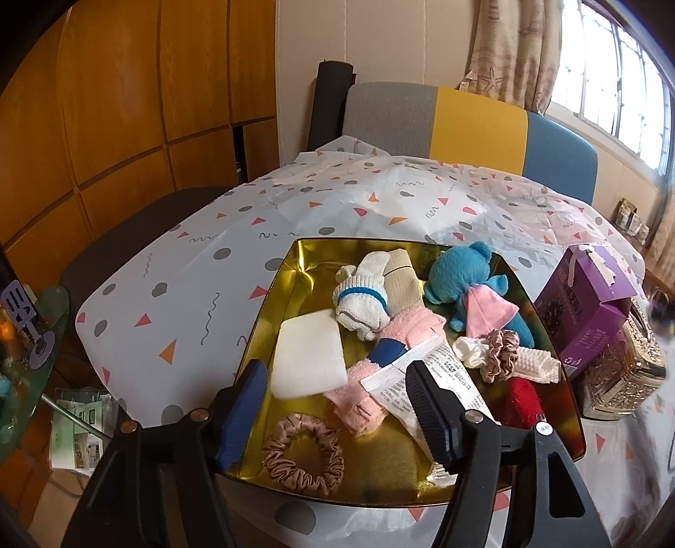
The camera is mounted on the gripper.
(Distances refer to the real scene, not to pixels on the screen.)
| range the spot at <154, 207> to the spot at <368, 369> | 79 centimetres. |
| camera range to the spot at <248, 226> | 45 centimetres. |
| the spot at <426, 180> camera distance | 57 centimetres. |
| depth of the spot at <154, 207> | 62 centimetres. |
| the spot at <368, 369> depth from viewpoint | 19 centimetres. |
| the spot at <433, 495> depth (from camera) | 14 centimetres. |
